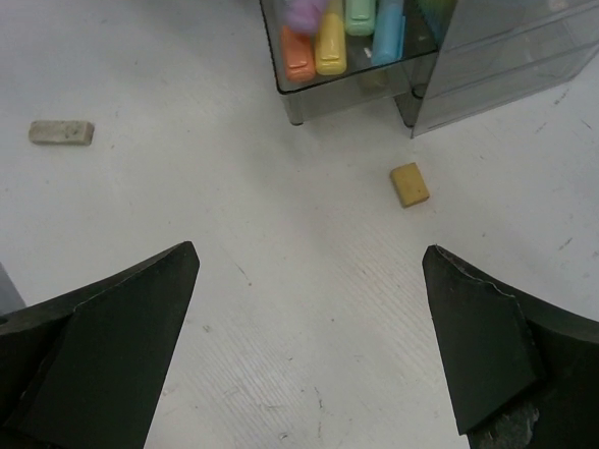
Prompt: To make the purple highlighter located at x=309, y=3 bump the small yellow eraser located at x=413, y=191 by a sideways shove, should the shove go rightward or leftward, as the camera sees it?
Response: Rightward.

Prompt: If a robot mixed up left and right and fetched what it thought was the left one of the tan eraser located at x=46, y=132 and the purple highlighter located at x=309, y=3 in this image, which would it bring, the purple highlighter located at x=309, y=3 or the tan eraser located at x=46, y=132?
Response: The purple highlighter.

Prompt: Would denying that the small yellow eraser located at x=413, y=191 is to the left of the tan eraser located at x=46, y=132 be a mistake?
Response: No.

